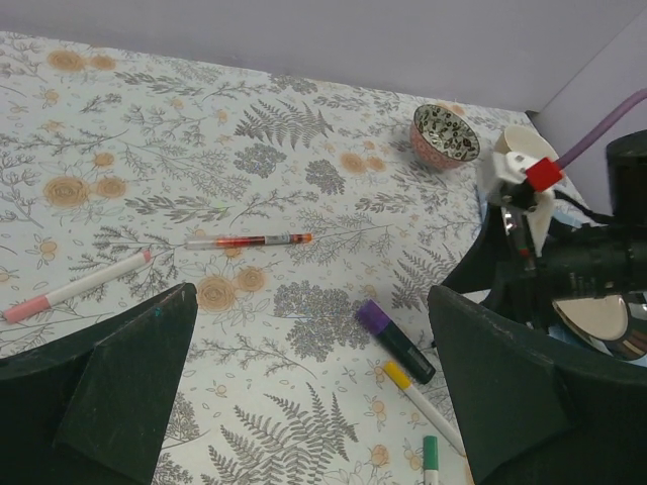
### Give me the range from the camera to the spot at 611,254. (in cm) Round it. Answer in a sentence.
The depth at the spot at 611,254 is 29cm.

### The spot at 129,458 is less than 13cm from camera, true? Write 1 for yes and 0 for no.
1

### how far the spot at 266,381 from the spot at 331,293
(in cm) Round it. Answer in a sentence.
The vector from the spot at 266,381 to the spot at 331,293 has a length of 12cm.

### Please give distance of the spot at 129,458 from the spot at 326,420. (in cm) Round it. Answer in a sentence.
Between the spot at 129,458 and the spot at 326,420, the distance is 30cm.

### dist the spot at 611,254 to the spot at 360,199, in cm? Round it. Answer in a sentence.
Between the spot at 611,254 and the spot at 360,199, the distance is 30cm.

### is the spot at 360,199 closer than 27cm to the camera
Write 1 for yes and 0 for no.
0

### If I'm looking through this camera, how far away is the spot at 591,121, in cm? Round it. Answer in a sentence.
The distance from the camera to the spot at 591,121 is 79cm.

